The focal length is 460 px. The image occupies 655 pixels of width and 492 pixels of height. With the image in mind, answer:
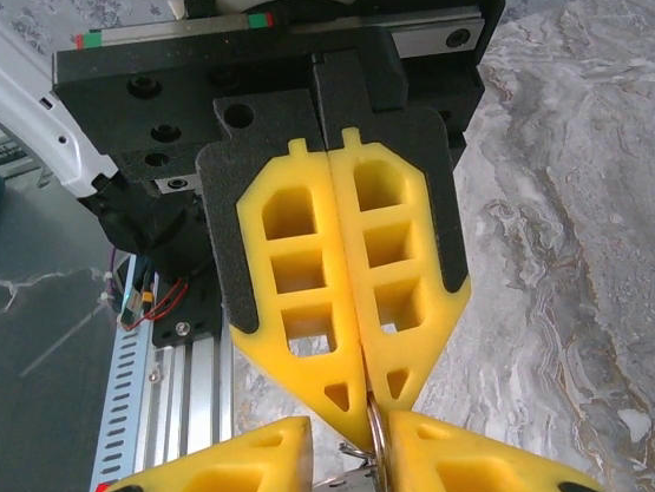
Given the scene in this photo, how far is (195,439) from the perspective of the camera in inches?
15.09

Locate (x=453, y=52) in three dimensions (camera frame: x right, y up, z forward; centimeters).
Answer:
(3.4, 5.1, 12.3)

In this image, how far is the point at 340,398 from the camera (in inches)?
3.74

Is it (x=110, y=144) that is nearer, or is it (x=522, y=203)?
(x=110, y=144)

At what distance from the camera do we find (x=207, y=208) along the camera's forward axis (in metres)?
0.092

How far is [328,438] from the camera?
0.348 meters

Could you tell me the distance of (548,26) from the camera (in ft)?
1.938

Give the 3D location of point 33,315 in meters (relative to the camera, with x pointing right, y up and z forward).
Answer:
(-0.336, -0.080, 0.534)

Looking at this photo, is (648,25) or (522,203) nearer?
(522,203)

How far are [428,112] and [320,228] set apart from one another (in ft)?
0.112

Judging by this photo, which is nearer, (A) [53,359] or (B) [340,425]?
(B) [340,425]

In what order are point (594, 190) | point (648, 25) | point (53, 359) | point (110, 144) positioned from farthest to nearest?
point (648, 25), point (53, 359), point (594, 190), point (110, 144)

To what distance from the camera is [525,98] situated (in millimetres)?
520

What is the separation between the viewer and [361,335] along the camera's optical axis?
0.303 ft

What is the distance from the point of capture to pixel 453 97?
0.127m

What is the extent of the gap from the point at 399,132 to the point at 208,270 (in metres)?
0.414

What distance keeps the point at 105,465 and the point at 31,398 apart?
0.429ft

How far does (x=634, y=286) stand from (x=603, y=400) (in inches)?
3.97

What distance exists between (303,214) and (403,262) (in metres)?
0.024

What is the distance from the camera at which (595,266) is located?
0.373 m

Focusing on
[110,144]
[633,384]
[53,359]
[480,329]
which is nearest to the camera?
[110,144]

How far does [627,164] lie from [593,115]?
0.259ft

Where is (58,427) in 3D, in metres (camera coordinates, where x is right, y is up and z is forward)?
(-0.251, -0.170, 0.431)
